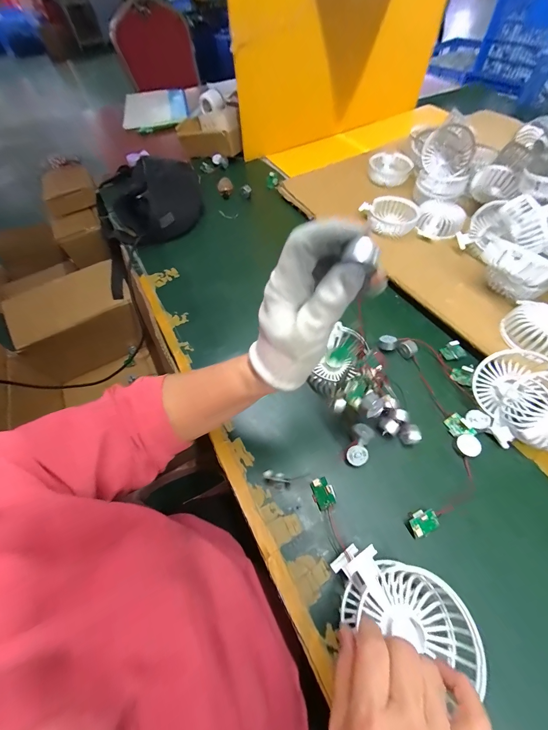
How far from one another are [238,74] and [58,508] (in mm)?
844

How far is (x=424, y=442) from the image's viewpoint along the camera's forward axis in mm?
361

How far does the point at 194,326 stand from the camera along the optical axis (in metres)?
0.466

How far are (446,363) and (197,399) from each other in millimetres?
341

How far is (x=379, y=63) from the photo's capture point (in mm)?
733

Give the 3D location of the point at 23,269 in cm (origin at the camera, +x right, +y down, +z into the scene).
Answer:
(-113.7, -43.3, 129.3)

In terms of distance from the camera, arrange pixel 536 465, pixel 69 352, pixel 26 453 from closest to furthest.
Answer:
pixel 26 453 → pixel 536 465 → pixel 69 352

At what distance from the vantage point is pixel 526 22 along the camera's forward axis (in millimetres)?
1426

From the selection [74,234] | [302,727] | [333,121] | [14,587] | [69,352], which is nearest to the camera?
[14,587]

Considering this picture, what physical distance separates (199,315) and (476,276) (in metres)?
0.461

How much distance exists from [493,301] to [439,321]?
0.103 m

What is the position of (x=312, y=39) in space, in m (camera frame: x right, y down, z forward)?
(0.086, -0.723, 0.634)

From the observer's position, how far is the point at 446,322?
0.421 meters

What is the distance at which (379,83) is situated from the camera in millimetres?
781

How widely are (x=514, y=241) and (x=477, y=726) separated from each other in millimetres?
535

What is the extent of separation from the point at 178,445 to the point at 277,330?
0.199 m

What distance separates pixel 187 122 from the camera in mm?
785

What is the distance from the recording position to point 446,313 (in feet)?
1.396

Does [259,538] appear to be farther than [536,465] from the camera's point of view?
No

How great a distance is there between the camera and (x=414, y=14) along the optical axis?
0.678 m

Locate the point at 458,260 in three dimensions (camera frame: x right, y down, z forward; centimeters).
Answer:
(32.1, -18.2, 49.7)

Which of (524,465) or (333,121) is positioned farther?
(333,121)

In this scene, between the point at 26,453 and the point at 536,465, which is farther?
the point at 536,465
